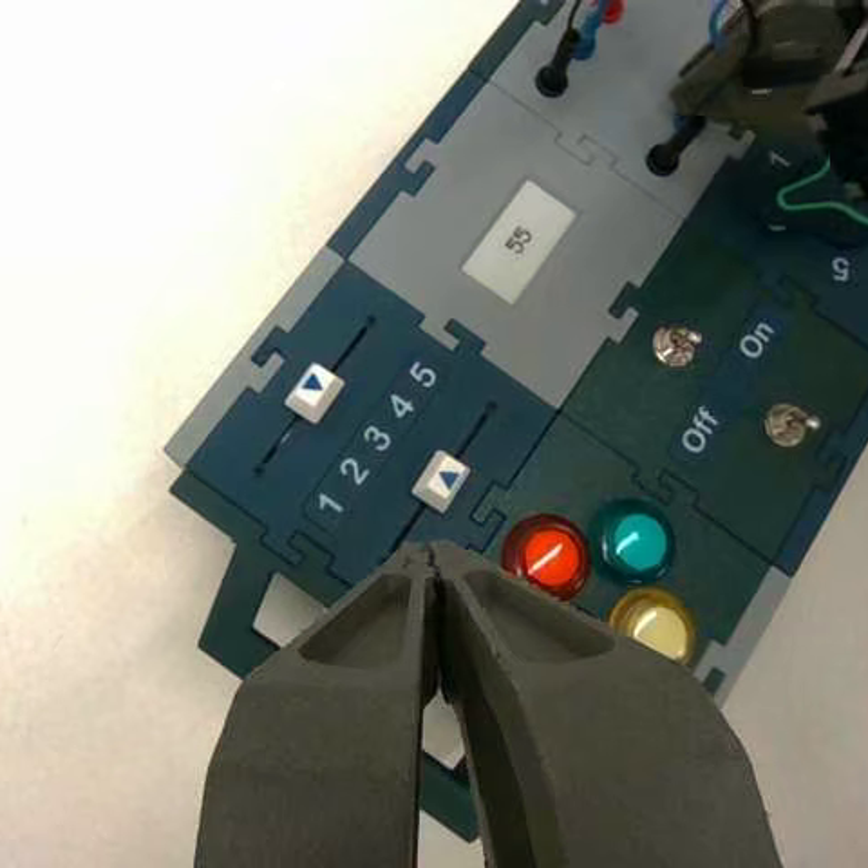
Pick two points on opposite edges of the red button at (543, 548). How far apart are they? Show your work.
True size ≈ 3.3 cm
Edge pixels: (509, 532), (590, 572)
Size in pixels = √((590 − 509)² + (572 − 532)²) = 90 px
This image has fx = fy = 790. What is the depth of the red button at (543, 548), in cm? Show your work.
Distance = focal length × true size / size in pixels = 790 × 3.3 / 90 = 29.0 cm
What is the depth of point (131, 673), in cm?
35.1
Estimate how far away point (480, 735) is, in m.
0.108
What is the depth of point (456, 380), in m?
0.299
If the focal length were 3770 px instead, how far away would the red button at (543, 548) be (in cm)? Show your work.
Distance = focal length × true size / size in pixels = 3770 × 3.3 / 90 = 138.2 cm
